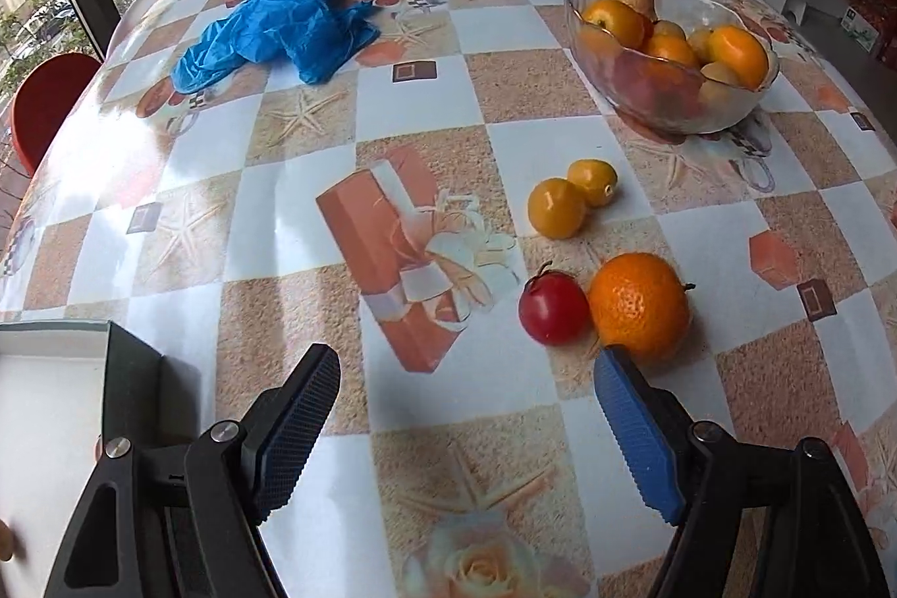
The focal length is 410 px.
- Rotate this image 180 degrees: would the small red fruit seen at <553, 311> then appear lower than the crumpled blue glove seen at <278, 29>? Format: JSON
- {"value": "no"}
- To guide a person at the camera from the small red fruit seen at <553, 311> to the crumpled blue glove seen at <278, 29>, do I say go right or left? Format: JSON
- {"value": "left"}
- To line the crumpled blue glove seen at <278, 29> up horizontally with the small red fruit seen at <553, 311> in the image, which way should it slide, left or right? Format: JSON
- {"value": "right"}
